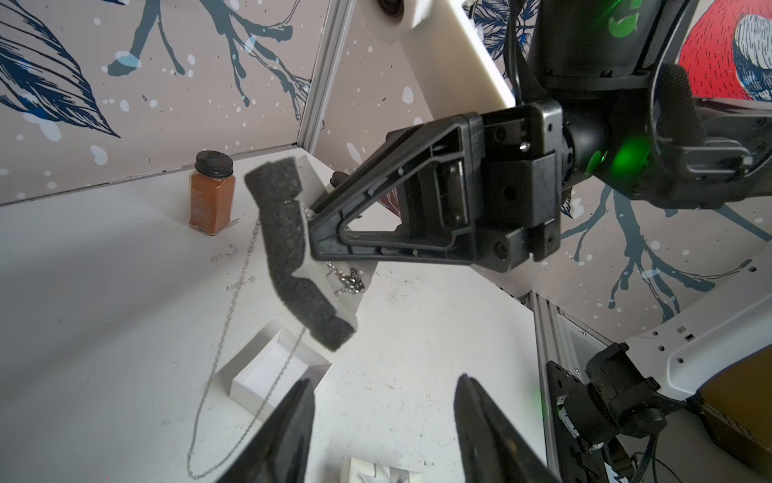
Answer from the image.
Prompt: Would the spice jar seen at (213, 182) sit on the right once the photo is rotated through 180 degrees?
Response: yes

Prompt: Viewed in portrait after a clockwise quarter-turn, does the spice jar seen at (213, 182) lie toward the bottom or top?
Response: top

